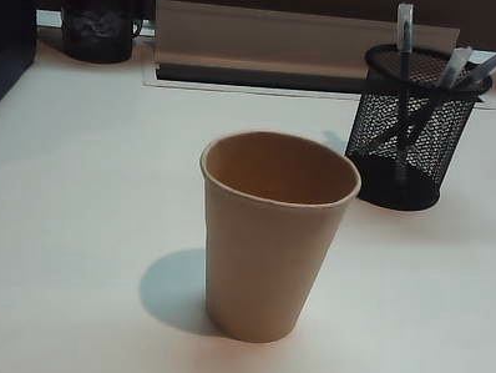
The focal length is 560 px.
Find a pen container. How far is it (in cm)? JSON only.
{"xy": [410, 121], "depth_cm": 39.8}
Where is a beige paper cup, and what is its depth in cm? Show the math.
Pixel: (279, 190)
Edges: (211, 318), (296, 138)
Size in pixels = √((296 - 211)² + (318 - 138)²) = 199 px
Real size ≈ 10.7 cm
Depth = focal length · real size / size in pixels = 560 · 10.7 / 199 = 30.1 cm
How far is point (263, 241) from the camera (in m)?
0.26
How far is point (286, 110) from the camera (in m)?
0.56
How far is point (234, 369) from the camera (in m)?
0.29
